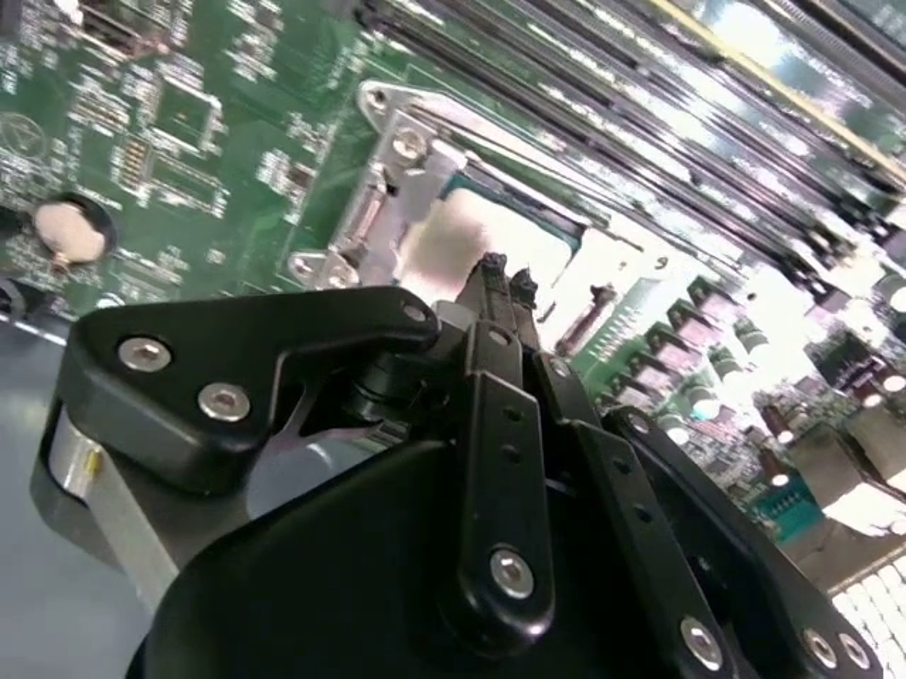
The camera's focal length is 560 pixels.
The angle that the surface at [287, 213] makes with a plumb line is 88°.
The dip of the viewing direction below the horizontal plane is 59°.
